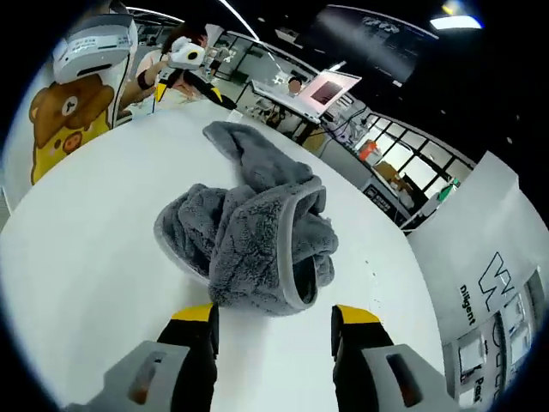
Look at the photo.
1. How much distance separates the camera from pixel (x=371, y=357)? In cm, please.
approximately 4.9cm
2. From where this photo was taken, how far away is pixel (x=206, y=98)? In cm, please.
approximately 52.4cm
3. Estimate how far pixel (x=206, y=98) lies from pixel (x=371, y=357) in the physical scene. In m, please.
approximately 0.757m
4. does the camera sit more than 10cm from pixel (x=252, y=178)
yes
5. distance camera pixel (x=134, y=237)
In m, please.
approximately 0.142m
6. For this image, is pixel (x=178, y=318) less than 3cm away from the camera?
no
